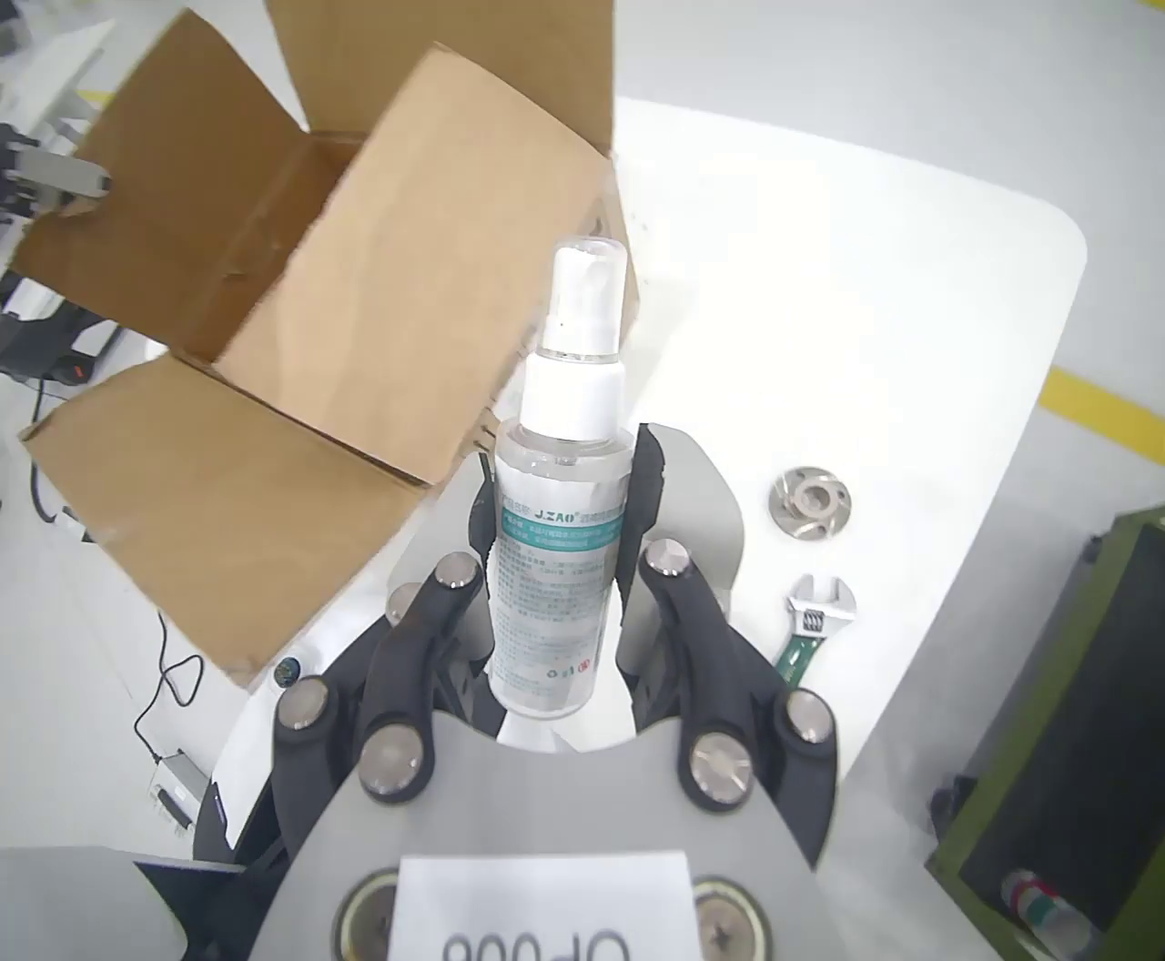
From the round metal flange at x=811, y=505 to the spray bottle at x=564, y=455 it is 29 cm.
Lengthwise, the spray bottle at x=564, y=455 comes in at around 14 cm.
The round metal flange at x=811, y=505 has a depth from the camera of 32 cm.
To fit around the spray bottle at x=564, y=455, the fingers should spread 3 cm.
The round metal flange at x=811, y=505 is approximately 6 cm in width.
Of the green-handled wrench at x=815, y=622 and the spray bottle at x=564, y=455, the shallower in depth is the spray bottle.
